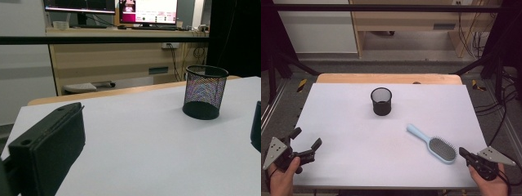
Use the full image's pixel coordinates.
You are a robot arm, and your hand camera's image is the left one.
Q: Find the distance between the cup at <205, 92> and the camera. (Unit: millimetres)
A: Approx. 356 mm.
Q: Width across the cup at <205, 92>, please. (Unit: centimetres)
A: Approx. 7.8 cm.
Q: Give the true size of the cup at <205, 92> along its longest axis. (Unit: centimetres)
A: Approx. 12.6 cm.
